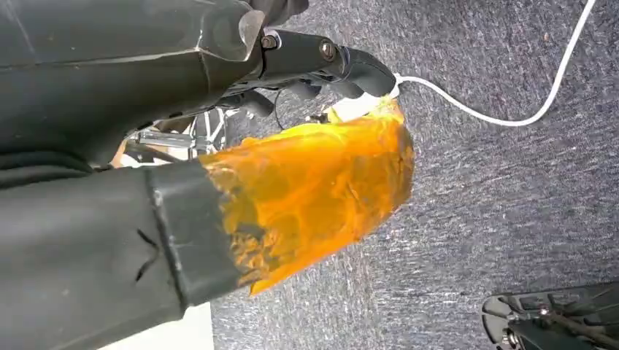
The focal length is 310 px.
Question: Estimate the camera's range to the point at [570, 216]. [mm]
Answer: 430 millimeters

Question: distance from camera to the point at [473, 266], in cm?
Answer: 52.3 centimeters

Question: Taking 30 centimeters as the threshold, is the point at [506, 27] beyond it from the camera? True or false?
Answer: true

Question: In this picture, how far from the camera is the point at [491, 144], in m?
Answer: 0.504 meters

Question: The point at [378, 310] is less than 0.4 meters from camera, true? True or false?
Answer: false

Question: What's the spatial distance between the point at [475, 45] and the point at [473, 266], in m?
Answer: 0.373 meters

